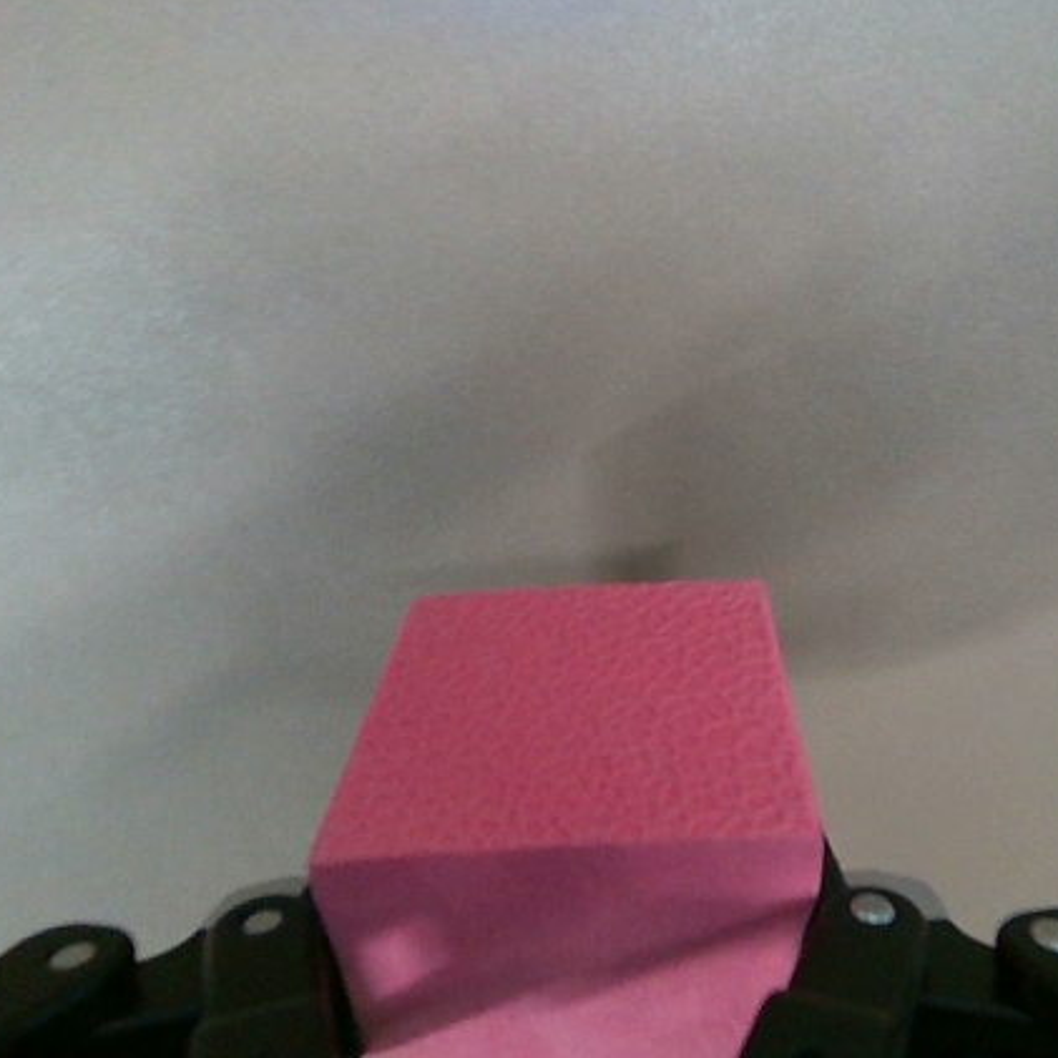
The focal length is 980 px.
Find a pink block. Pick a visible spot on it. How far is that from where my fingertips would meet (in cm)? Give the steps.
Where the fingertips would meet: pixel (593, 812), depth ≈ 16.4 cm
Pink block: pixel (569, 855), depth ≈ 10.7 cm
Ahead = object depth - fingertip depth = 10.7 - 16.4 = -5.7 cm
Right of the fingertips ≈ 0.1 cm
Down from the fingertips ≈ -1.6 cm
Straight-line distance = sqrt(ahead^2 + right^2 + down^2) = sqrt((-5.7)^2 + 0.1^2 + (-1.6)^2) = 5.9 cm
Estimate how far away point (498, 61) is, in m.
0.171
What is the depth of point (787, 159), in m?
0.178
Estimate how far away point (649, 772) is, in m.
0.118
